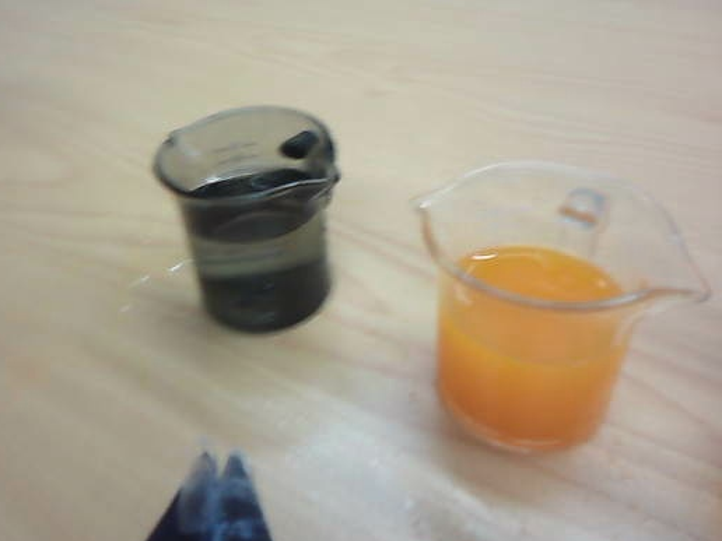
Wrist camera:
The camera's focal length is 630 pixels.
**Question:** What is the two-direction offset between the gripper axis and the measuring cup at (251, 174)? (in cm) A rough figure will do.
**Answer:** 1 cm to the left, then 3 cm down.

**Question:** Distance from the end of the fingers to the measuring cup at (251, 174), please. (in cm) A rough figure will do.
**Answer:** Roughly 15 cm.

